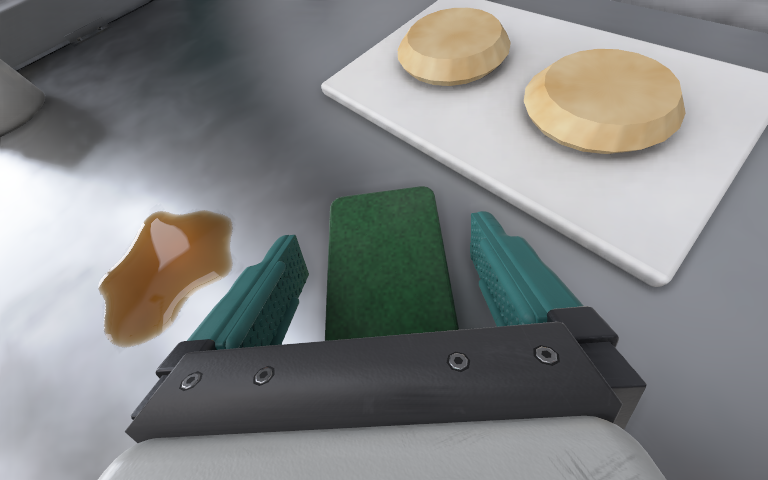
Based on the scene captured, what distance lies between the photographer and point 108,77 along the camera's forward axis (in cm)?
35.2

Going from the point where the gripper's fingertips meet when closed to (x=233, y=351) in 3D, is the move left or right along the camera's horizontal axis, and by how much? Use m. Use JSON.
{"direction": "left", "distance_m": 0.038}

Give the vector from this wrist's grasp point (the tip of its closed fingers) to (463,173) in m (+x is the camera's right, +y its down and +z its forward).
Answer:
(0.058, -0.052, 0.045)

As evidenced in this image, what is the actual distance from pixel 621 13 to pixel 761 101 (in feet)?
0.509

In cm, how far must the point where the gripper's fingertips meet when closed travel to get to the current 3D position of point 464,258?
5.6

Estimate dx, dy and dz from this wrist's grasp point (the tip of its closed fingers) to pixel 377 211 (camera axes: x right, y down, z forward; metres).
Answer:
(-0.004, -0.020, 0.008)

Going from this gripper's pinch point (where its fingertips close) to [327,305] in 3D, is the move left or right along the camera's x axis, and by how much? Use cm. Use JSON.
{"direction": "left", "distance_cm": 2.9}

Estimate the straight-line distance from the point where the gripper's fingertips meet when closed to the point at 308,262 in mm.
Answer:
65

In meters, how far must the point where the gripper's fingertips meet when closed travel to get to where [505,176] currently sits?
0.099

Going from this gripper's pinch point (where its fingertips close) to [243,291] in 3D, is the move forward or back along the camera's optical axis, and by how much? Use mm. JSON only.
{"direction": "back", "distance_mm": 45}

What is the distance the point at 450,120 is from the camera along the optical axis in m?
0.216

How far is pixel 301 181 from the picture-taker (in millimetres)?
224

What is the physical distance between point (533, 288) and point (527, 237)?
3.99 inches

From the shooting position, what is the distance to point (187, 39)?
1.215 feet

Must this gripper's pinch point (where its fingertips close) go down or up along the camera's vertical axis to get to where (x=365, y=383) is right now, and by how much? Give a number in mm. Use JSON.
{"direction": "down", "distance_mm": 26}

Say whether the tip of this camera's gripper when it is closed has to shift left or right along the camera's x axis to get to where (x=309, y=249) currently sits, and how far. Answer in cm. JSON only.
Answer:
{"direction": "left", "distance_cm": 5.3}

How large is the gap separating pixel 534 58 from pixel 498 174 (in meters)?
0.134

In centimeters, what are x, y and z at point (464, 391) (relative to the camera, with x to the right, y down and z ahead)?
(1.5, 2.9, 5.2)

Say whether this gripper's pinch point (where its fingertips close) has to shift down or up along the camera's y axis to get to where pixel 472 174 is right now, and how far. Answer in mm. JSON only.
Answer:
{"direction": "up", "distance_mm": 50}

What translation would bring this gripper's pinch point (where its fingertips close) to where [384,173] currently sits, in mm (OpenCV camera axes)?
(0, -56, 62)
